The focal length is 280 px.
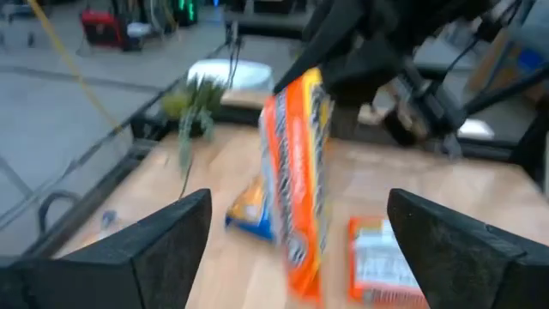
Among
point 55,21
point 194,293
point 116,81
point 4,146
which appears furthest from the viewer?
point 55,21

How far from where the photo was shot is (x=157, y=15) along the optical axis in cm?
388.1

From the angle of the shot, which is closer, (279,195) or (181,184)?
(279,195)

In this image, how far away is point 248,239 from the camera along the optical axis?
14.96 inches

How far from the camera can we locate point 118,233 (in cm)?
6.9

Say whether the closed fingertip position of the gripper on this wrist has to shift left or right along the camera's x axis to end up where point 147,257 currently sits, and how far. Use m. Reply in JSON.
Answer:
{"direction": "left", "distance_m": 0.040}

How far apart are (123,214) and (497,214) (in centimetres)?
58.3

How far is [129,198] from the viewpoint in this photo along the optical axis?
428 millimetres

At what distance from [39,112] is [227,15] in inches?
87.70

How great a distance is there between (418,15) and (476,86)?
126.87 inches

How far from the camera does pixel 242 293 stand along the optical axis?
0.319 metres

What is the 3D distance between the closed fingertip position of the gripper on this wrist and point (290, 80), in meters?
0.093

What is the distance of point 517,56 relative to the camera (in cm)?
241.1

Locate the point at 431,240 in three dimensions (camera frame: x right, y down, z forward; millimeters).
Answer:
(46, 25, 82)

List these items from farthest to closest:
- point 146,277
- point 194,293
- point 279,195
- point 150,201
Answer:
point 150,201, point 194,293, point 279,195, point 146,277

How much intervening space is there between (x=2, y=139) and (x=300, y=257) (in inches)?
103.53

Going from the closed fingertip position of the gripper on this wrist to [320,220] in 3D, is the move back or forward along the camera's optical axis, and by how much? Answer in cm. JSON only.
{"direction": "forward", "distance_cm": 4.1}

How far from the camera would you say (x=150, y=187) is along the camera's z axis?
0.450 metres

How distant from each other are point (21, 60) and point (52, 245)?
3.908 m

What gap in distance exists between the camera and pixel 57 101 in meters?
2.394

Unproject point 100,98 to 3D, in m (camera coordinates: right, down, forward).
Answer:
(-1.584, -0.531, 2.480)

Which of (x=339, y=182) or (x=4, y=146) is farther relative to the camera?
(x=4, y=146)

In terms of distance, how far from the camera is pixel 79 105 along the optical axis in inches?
92.99

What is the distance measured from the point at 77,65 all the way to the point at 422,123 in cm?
379.7

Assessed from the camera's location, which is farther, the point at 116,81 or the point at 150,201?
the point at 116,81

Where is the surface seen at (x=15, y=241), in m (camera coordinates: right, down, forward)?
(-0.319, 0.103, 0.337)

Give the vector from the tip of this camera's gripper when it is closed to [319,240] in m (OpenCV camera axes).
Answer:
(0.013, 0.026, 0.040)
